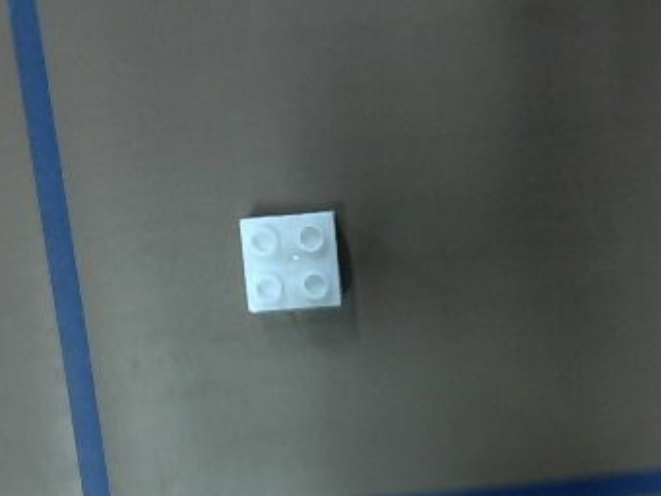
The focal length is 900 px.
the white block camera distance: 29.7 centimetres
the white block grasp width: 3.1 centimetres
